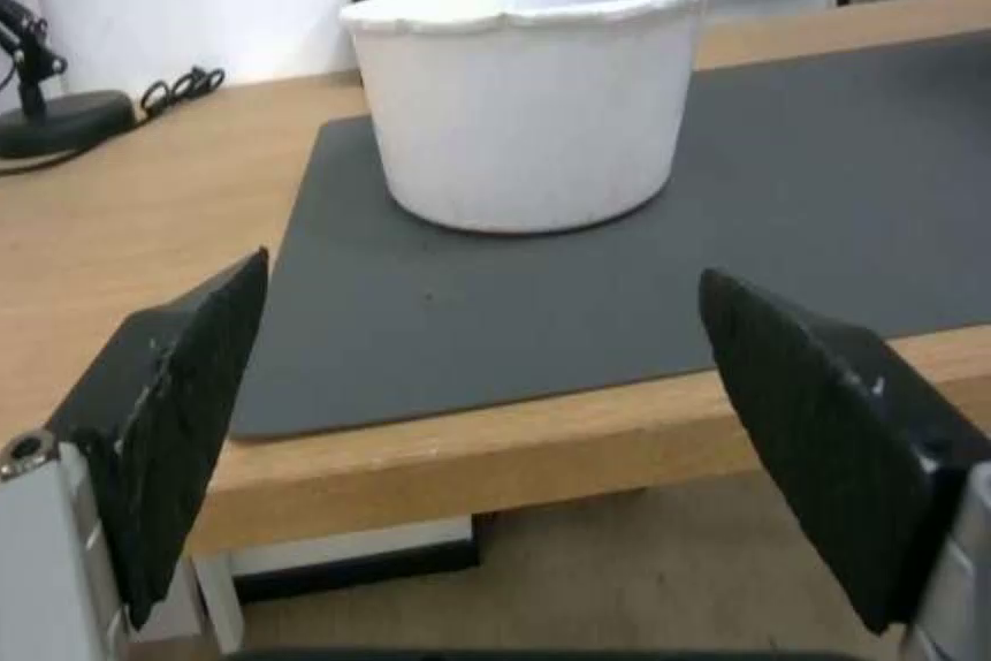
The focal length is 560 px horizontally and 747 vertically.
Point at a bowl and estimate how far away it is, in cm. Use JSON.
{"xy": [531, 100], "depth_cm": 28.9}
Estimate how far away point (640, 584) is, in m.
1.093
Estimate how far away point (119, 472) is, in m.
0.076
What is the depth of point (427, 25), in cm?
27.9
